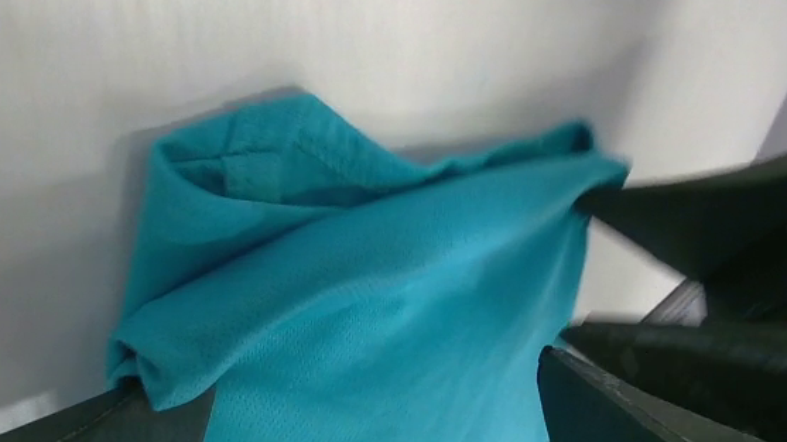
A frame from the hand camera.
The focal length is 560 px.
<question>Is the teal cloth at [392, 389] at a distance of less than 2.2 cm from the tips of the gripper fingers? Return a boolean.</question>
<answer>False</answer>
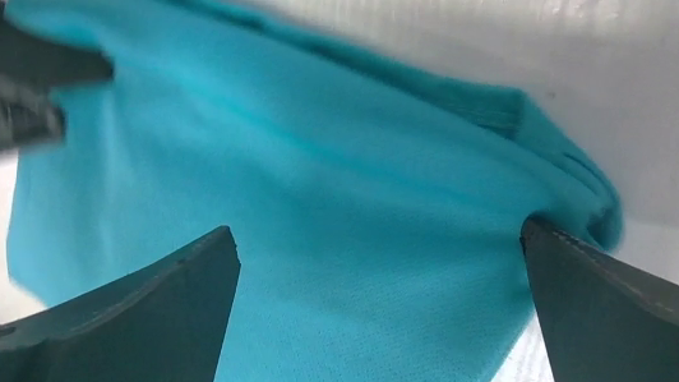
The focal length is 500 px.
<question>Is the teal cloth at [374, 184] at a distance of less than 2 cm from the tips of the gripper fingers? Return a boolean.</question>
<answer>False</answer>
